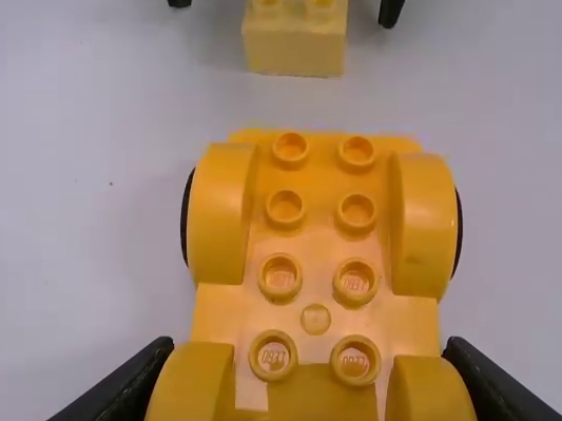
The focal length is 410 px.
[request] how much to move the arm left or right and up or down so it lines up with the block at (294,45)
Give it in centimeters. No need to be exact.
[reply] left: 0 cm, up: 6 cm
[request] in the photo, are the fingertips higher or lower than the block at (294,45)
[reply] lower
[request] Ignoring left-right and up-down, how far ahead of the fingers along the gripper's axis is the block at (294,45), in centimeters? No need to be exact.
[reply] approximately 7 cm
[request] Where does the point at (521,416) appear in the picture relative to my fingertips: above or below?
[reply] below
